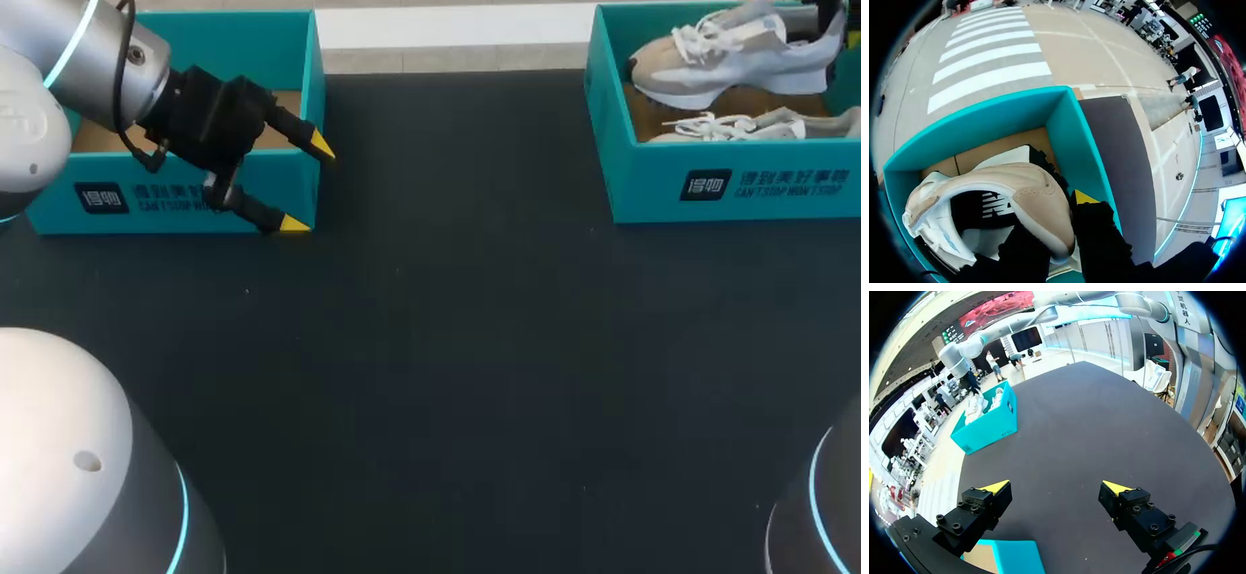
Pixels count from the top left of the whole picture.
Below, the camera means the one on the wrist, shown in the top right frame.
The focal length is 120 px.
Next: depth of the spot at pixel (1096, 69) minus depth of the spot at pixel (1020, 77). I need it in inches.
15.2 inches
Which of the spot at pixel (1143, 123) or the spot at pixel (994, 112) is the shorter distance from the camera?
the spot at pixel (994, 112)
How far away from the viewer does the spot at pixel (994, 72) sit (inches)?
38.0 inches
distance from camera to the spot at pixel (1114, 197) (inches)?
11.6 inches
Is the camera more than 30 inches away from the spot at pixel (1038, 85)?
yep
